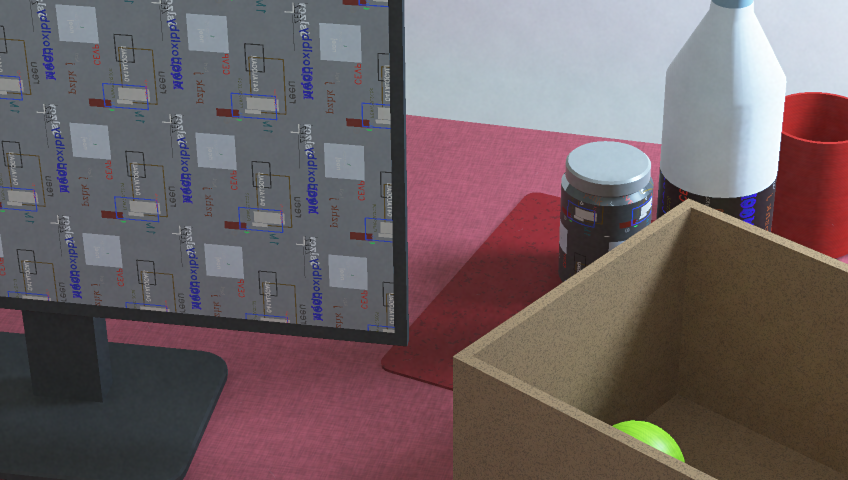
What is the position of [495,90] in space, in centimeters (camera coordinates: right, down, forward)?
(7.1, -14.9, 196.9)

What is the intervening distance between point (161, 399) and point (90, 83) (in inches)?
11.07

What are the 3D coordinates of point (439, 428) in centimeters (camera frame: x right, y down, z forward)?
(1.2, 14.2, 148.7)

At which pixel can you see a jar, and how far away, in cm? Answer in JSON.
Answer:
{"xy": [601, 202], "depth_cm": 157.4}

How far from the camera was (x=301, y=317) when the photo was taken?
4.638 feet

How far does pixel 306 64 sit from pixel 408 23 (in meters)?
0.660

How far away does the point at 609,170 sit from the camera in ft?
5.185

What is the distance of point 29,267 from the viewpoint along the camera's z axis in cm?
143.2

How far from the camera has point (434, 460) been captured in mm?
1454

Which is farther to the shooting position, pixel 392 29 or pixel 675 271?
pixel 675 271

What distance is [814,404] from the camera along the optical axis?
1420mm

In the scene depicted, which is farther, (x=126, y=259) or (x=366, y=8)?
(x=126, y=259)

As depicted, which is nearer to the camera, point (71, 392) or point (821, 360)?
point (821, 360)

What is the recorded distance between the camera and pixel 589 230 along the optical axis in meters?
1.589

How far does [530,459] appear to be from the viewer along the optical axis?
4.131ft

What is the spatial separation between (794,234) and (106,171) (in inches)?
23.95

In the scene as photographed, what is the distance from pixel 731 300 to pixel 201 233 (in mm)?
385

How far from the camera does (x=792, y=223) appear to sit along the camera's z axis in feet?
5.452
